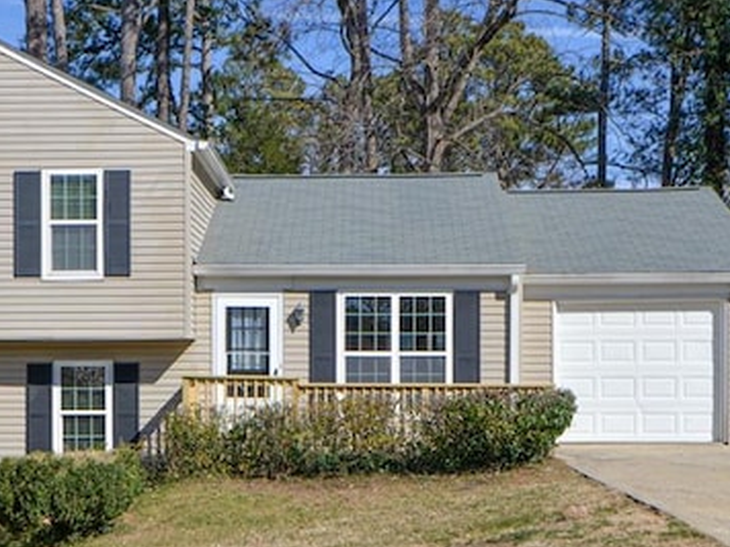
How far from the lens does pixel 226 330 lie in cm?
1663

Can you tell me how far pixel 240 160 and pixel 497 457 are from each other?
18424 mm

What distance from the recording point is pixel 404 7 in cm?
2750

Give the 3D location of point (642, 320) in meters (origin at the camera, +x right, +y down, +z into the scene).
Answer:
(3.92, 0.67, 17.01)

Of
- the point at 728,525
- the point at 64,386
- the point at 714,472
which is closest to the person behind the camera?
the point at 728,525

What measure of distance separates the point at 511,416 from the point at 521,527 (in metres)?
3.38

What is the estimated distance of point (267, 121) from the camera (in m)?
30.7

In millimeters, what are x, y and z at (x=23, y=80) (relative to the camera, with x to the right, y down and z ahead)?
(-4641, -2621, 15921)

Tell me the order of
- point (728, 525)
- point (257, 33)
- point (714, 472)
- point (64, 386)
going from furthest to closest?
1. point (257, 33)
2. point (64, 386)
3. point (714, 472)
4. point (728, 525)

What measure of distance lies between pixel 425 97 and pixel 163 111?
21.4 feet

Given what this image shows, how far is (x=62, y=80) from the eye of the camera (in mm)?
15932

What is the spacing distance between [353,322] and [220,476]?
10.0 feet

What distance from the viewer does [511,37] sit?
32.2 meters

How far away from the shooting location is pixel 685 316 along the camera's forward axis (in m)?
17.0

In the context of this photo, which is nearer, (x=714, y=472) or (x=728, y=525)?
(x=728, y=525)

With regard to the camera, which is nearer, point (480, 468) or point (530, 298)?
point (480, 468)

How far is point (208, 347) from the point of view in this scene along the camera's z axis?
16545 mm

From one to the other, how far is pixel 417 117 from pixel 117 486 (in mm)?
17342

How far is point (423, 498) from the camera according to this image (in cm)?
1296

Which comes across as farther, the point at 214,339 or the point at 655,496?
the point at 214,339

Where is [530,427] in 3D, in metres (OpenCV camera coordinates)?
(1.95, 1.82, 14.19)

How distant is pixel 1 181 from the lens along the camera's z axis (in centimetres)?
1581

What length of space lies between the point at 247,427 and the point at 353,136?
13.5 meters
